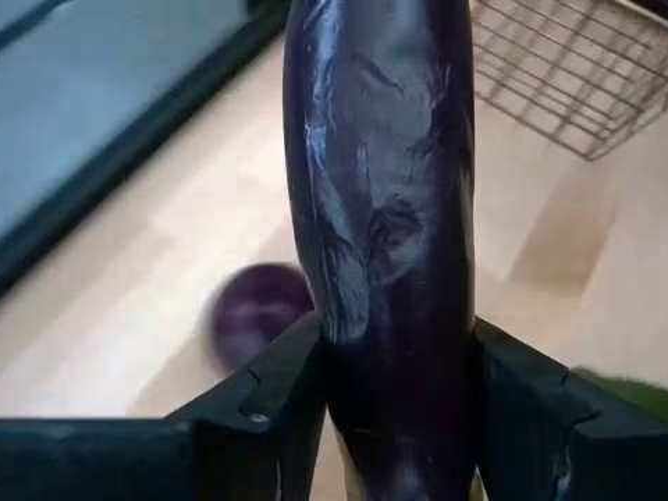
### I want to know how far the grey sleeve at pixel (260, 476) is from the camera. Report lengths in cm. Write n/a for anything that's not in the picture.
n/a

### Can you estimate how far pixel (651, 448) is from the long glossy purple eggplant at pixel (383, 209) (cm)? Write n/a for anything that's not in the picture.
5.2 centimetres

